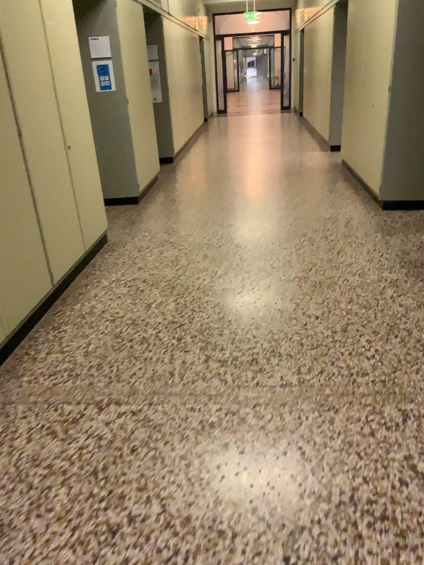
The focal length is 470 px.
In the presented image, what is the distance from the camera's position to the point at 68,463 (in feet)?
6.24

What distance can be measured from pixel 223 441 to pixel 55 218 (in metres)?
1.97

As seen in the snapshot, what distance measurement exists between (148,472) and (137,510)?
0.17m

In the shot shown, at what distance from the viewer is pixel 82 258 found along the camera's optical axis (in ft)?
12.2

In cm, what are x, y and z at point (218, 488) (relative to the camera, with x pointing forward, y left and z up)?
(176, -3, -77)

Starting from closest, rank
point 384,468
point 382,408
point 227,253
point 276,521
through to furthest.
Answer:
point 276,521, point 384,468, point 382,408, point 227,253

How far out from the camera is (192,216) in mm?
4979

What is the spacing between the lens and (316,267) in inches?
141

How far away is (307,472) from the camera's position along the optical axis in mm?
1804

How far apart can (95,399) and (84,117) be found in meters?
2.54

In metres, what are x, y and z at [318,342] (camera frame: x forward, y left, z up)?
(2.63, -0.60, -0.34)

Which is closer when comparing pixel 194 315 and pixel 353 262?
pixel 194 315

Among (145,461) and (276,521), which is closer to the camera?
(276,521)

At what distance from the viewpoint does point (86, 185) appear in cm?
378

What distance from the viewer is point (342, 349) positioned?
2.56 meters

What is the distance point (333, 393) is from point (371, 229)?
2448 millimetres

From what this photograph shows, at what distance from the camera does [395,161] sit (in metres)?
4.47

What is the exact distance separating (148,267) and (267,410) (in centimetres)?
194

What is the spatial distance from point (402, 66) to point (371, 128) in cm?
82

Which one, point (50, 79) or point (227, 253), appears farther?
point (227, 253)

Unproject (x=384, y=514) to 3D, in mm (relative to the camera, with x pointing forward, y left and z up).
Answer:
(1619, -593, -798)

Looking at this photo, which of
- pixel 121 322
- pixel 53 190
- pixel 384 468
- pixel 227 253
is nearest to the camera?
pixel 384 468

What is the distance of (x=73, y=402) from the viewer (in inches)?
89.1
